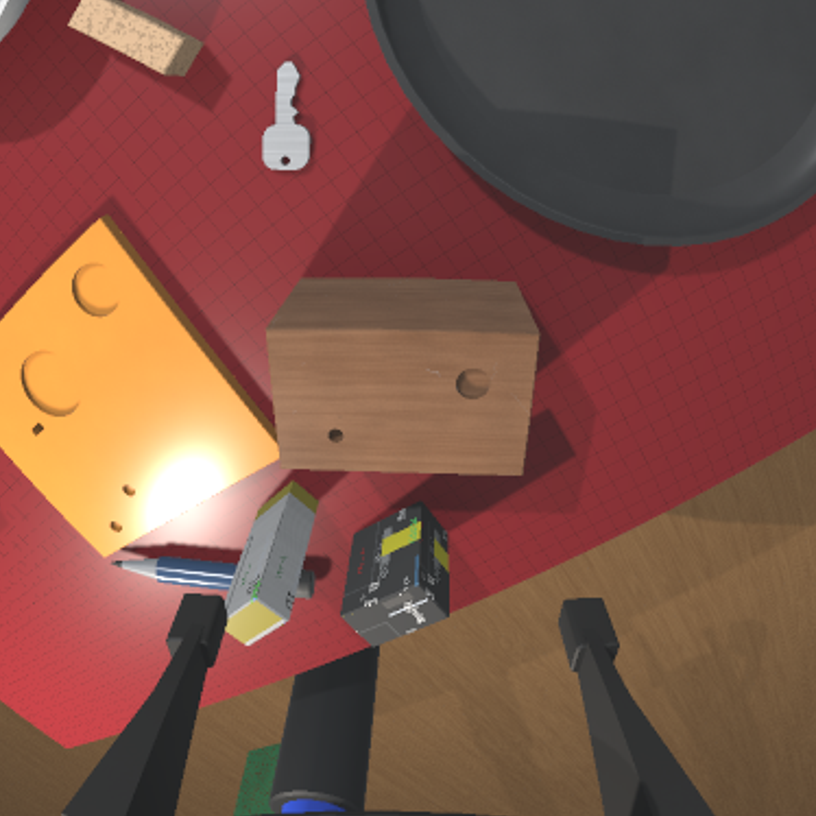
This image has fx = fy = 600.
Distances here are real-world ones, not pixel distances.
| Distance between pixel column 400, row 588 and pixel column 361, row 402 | 10 cm |
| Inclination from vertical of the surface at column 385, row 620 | 90° |
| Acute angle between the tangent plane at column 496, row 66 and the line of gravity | 90° |
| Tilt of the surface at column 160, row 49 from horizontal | 1° |
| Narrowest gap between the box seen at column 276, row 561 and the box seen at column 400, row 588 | 3 cm |
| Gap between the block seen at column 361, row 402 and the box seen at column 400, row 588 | 6 cm |
